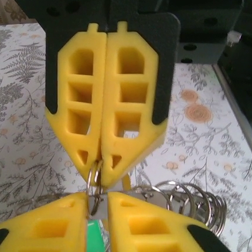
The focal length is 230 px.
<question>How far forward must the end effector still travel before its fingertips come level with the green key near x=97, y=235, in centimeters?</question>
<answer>9.1 cm.</answer>
